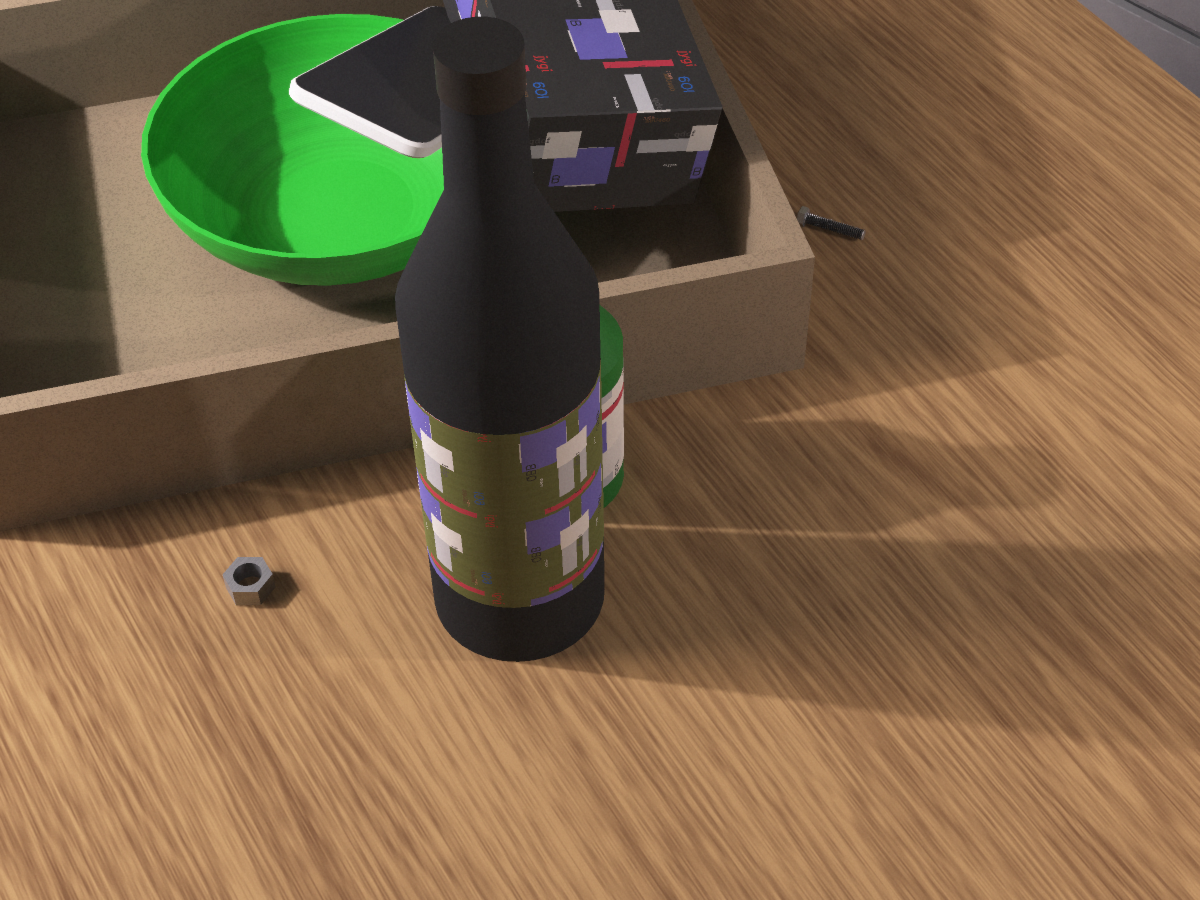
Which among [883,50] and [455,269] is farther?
[883,50]

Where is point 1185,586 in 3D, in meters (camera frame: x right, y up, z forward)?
(0.260, -0.061, 0.857)

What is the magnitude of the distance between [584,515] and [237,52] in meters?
0.385

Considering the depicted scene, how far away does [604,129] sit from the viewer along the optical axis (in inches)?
35.50

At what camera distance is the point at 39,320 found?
0.969 metres

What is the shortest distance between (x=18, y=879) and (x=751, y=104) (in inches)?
22.43

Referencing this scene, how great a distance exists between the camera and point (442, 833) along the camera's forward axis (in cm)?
78.2

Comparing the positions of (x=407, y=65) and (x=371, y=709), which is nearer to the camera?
(x=371, y=709)

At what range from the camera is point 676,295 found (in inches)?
34.79

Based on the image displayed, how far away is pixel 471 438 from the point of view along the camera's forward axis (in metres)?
0.725

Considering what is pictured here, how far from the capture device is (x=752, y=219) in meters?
0.944

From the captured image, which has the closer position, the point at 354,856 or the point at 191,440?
the point at 354,856

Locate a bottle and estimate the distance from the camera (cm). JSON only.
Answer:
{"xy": [502, 373], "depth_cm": 69.6}

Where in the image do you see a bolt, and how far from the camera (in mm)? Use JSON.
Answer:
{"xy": [828, 224], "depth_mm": 1002}

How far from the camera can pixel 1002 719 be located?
0.814m

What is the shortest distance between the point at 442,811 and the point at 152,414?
22.1 cm

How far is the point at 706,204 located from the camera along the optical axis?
101.8 cm

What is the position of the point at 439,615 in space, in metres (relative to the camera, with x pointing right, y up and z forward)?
(-0.070, -0.073, 0.848)

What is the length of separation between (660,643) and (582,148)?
0.781ft
